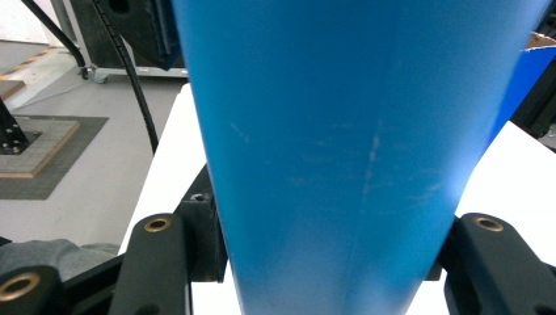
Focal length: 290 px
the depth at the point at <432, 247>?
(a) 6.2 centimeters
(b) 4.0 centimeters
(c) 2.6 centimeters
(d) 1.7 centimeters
a
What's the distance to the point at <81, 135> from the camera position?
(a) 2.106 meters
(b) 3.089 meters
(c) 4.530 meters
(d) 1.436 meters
d
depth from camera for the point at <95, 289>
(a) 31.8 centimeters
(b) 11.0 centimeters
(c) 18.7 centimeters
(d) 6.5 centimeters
d
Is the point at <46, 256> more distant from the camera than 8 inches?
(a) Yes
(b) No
a
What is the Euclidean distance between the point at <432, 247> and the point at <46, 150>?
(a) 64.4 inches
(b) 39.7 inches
a
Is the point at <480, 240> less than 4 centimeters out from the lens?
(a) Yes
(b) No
b
